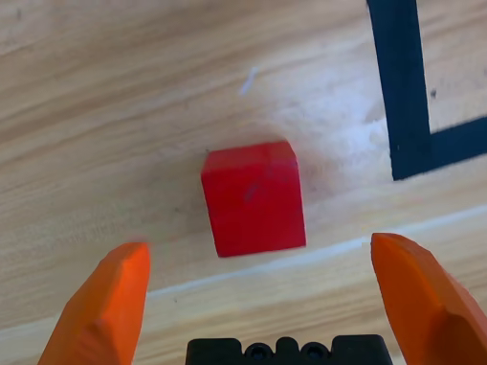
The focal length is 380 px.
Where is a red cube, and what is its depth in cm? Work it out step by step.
Location: (254, 198)
Edges: (206, 206), (300, 192)
Apparent size = sqrt((300 - 206)^2 + (206 - 192)^2) = 95 px
Actual size: about 3.9 cm
Distance = focal length * actual size / apparent size = 380 * 3.9 / 95 = 15.6 cm
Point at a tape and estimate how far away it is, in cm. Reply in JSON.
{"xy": [407, 93], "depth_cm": 17.7}
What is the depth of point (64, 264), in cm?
21.8
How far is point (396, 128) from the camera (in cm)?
18.4
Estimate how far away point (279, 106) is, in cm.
18.1
